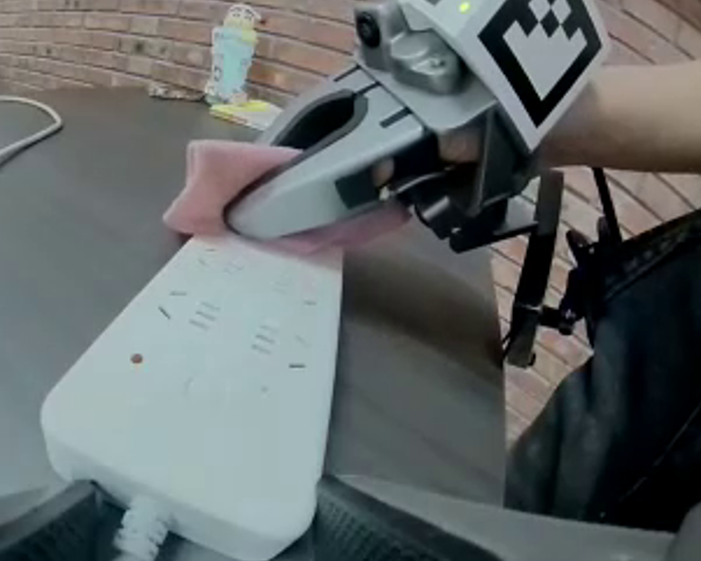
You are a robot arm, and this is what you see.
The cloth at (210, 182) closer than 20 centimeters to the lens? Yep.
From the camera, how far is the spot at pixel (236, 3) in cm? Number only. 71.7
Straight-line distance, the cloth at (210, 182) to the spot at pixel (404, 441) in cm? Number only. 15.2
Does the spot at pixel (404, 441) appear closer to the camera than the spot at pixel (82, 496) in this picture? Nope.
Depth check: is the spot at pixel (171, 517) in front of the spot at pixel (89, 5) from the camera's point of view? Yep.
How far off is the spot at pixel (399, 59) from whoever took this picture in cm? Number only. 15.5
What's the straight distance from the spot at pixel (171, 517) over to the spot at pixel (236, 3) in cm? Number only. 99.6
